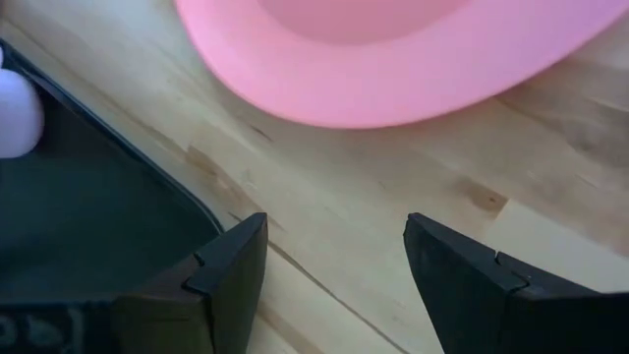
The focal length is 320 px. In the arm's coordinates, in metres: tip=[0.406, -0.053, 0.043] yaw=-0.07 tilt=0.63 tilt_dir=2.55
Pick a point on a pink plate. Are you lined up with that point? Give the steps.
Pink plate: at (394, 59)
Where the gripper would land if lowered vertically: (392, 209)
Offset right in the image ~ 0.001 m
Offset up in the image ~ 0.069 m
Image right, in the arm's axes = (cos(yaw), sin(yaw)) = (cos(-0.07), sin(-0.07)) = (0.998, -0.070)
Image up, in the arm's axes = (-sin(yaw), cos(yaw)) = (0.070, 0.998)
Move = offset right * image right + offset up * image up = 0.001 * (0.998, -0.070) + 0.069 * (0.070, 0.998) = (0.006, 0.069) m
Target = tip + move = (0.406, -0.053) + (0.006, 0.069) = (0.412, 0.016) m
Distance to move = sqrt(0.006**2 + 0.069**2) = 0.069 m
Lined up (within 0.02 m)? 0.069 >= 0.02, so no
